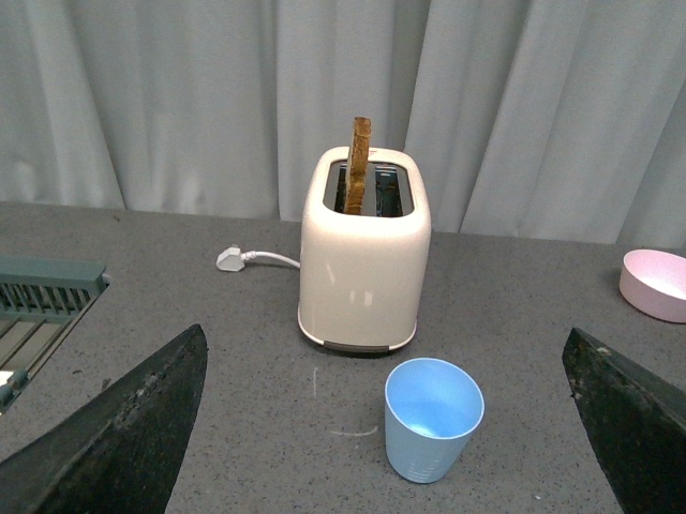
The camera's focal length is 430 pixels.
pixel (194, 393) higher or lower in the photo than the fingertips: lower
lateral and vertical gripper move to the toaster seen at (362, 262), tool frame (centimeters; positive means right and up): 1, -14
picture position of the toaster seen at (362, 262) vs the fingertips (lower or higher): higher
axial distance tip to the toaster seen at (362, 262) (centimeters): 27
